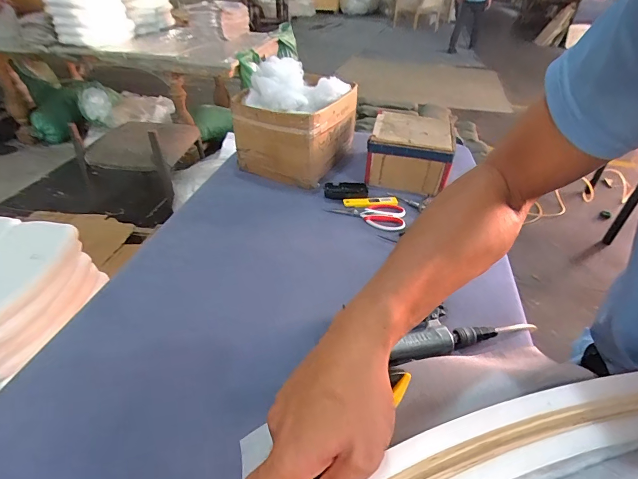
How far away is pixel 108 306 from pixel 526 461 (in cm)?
64.0

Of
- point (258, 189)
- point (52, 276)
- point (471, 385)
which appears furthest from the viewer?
point (52, 276)

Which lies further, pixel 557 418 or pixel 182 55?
pixel 182 55

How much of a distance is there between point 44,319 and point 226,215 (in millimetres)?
700

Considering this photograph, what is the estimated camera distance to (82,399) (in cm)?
48.2

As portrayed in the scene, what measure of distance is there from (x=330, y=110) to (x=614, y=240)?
76.28 inches

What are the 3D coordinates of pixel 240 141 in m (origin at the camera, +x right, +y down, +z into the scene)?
(-0.211, -0.263, 0.960)

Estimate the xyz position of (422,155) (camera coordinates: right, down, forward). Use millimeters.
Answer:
(254, -204, 869)

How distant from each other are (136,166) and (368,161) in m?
1.40

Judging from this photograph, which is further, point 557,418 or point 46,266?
point 46,266

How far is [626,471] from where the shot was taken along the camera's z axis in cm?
25.2

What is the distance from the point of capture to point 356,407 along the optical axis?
214 mm

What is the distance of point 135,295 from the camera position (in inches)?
25.71

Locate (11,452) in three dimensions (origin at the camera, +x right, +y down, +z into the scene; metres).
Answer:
(-0.373, 0.258, 0.432)

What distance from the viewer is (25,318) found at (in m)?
1.02

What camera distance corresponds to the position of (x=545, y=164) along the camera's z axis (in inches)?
11.46

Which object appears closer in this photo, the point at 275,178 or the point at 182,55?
the point at 275,178

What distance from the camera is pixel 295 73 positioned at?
94.8 cm

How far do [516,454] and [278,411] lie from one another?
18.1 centimetres

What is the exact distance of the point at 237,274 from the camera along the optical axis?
0.71 metres

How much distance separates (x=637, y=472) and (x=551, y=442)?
0.05 m

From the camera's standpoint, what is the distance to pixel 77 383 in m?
0.50

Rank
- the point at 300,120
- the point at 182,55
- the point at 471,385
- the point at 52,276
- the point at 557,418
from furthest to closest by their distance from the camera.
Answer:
the point at 182,55
the point at 52,276
the point at 300,120
the point at 471,385
the point at 557,418
